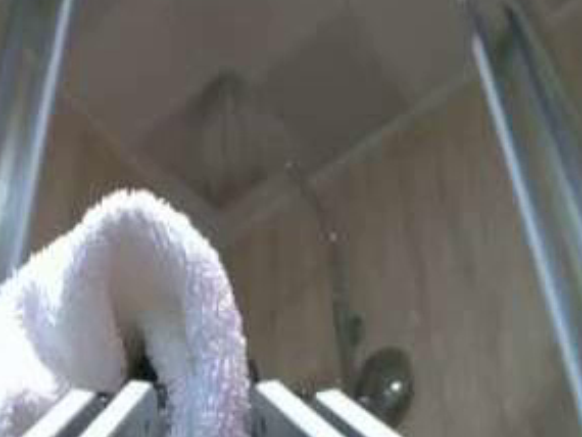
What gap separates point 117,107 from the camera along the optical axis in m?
1.404

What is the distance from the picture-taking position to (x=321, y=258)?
146.3 centimetres

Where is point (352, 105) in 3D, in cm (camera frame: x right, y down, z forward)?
(12.1, -18.0, 143.9)

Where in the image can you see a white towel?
(94, 350)

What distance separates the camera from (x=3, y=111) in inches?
27.22

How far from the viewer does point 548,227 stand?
2.357ft

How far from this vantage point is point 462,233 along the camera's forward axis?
1298 millimetres

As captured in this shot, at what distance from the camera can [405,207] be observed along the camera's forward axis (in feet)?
4.585

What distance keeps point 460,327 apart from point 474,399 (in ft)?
0.332

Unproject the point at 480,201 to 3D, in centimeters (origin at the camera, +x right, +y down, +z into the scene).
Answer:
(33.4, -2.7, 129.8)

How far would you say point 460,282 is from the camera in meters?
1.258

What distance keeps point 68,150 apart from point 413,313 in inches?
28.56

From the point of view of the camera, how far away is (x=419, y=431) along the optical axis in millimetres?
1189

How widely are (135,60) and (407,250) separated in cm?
60.8
